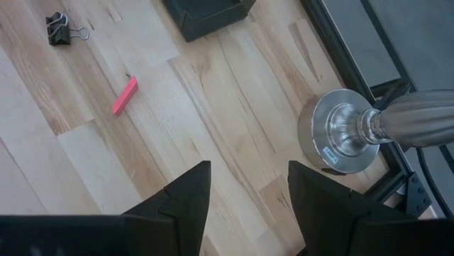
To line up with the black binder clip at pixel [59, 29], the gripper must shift left.
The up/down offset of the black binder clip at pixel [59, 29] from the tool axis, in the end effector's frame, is 7 centimetres up.
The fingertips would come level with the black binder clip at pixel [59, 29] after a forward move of 19 centimetres.
